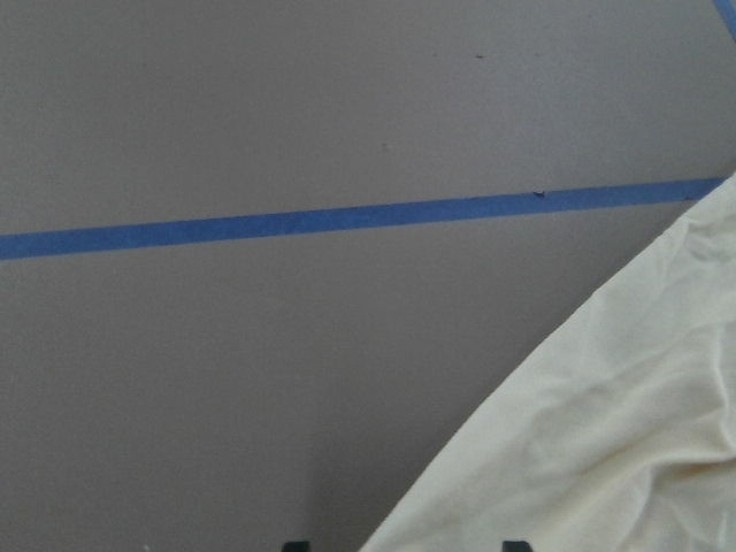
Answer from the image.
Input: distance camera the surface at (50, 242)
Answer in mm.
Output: 195 millimetres
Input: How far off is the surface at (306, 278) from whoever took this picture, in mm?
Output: 198 millimetres
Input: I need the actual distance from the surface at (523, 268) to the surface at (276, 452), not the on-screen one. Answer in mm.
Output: 114 millimetres
